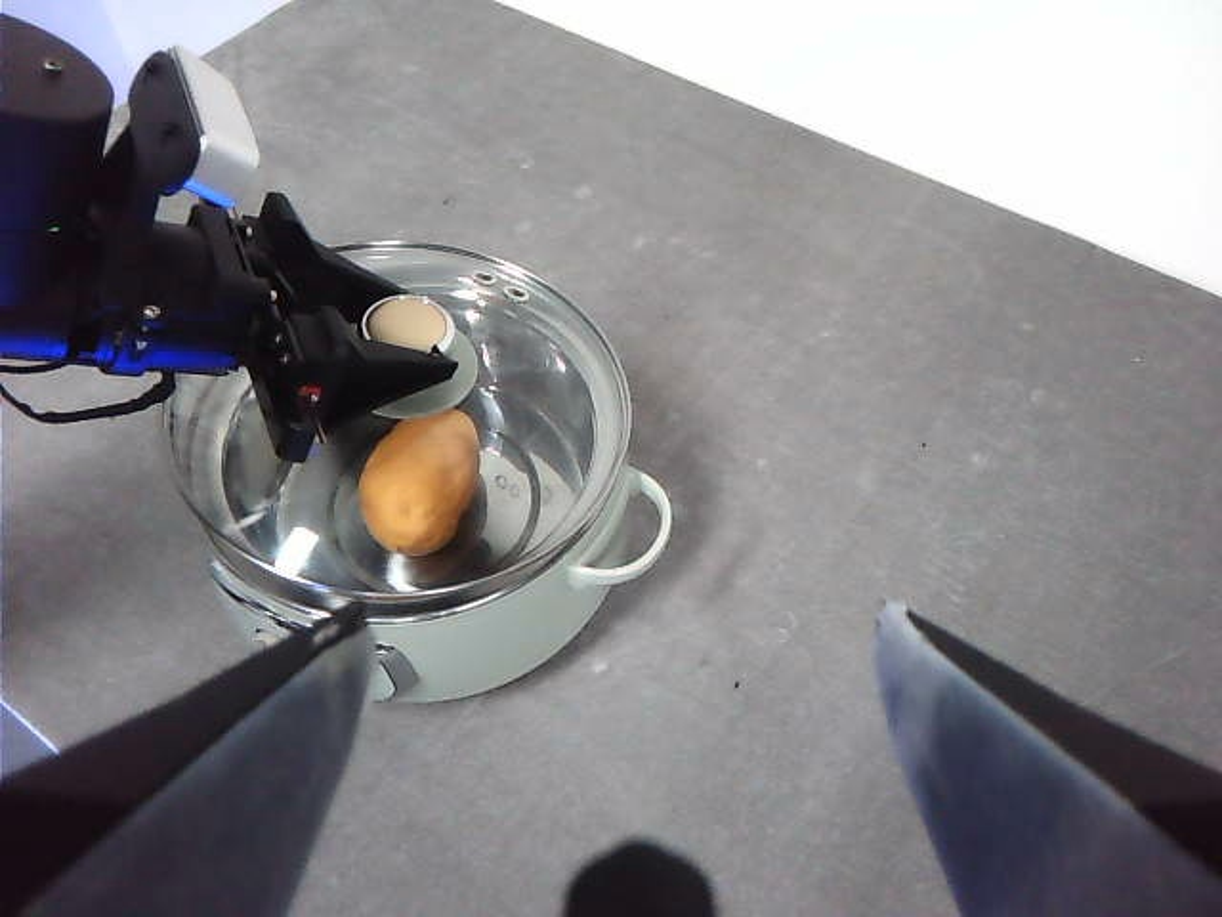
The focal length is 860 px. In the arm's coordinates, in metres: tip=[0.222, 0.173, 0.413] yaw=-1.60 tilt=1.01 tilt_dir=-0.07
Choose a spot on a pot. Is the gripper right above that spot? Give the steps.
Pot: at (554, 608)
Going straight down, the gripper lands: below the image
Offset right in the image ≈ -0.015 m
Offset up in the image ≈ 0.153 m
Image right, in the arm's axes = (cos(yaw), sin(yaw)) = (cos(-1.60), sin(-1.60)) = (-0.029, -1.000)
Image up, in the arm's axes = (-sin(yaw), cos(yaw)) = (1.000, -0.029)
Move = offset right * image right + offset up * image up = -0.015 * (-0.029, -1.000) + 0.153 * (1.000, -0.029) = (0.153, 0.011) m
Target = tip + move = (0.222, 0.173) + (0.153, 0.011) = (0.375, 0.184) m
Distance to move = sqrt(0.153^2 + 0.011^2) = 0.153 m
Lined up (within 0.02 m)? 0.153 >= 0.02, so no
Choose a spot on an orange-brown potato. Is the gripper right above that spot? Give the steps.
Orange-brown potato: at (421, 484)
Going straight down, the gripper lands: below the image
Offset right in the image ≈ -0.095 m
Offset up in the image ≈ 0.220 m
Image right, in the arm's axes = (cos(yaw), sin(yaw)) = (cos(-1.60), sin(-1.60)) = (-0.029, -1.000)
Image up, in the arm's axes = (-sin(yaw), cos(yaw)) = (1.000, -0.029)
Move = offset right * image right + offset up * image up = -0.095 * (-0.029, -1.000) + 0.220 * (1.000, -0.029) = (0.223, 0.089) m
Target = tip + move = (0.222, 0.173) + (0.223, 0.089) = (0.445, 0.262) m
Distance to move = sqrt(0.223^2 + 0.089^2) = 0.240 m
Lined up (within 0.02 m)? 0.240 >= 0.02, so no
